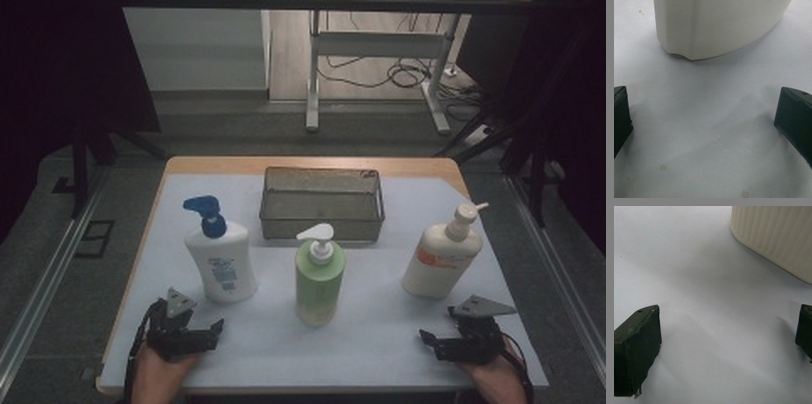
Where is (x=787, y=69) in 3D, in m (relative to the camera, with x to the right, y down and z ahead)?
(0.050, -0.020, 0.128)

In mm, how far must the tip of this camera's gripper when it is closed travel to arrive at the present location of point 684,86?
17

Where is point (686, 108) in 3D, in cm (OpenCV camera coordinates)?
(-1.6, 0.6, 10.7)

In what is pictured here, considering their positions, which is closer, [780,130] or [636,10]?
[780,130]

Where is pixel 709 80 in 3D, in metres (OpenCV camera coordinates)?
(-0.003, -0.012, 0.117)

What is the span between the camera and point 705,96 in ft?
0.366

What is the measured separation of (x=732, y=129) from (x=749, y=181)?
0.029m

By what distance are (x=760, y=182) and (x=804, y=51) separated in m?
0.096

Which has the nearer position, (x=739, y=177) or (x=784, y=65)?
(x=739, y=177)

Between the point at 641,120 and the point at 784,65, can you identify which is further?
the point at 784,65

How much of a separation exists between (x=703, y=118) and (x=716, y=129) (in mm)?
10

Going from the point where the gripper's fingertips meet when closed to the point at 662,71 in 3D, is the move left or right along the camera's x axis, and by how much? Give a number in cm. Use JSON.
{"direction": "left", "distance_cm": 3.0}

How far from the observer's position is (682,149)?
0.097m

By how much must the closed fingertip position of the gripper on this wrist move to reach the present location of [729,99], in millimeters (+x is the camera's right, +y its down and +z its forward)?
(14, -2, 1)

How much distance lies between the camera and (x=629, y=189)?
8.5 cm

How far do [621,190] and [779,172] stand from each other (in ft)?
0.271

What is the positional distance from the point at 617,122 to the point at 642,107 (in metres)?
0.028

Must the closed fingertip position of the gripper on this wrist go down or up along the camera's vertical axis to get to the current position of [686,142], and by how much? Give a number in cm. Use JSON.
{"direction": "down", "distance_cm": 2.2}

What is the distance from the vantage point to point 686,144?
0.323 ft

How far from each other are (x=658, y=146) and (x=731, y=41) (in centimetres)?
7.8

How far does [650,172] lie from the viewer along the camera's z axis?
90 millimetres

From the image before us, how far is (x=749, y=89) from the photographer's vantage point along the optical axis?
118 mm

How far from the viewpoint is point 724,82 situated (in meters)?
0.118

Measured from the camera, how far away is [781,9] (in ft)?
0.429

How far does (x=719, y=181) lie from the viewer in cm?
9.3
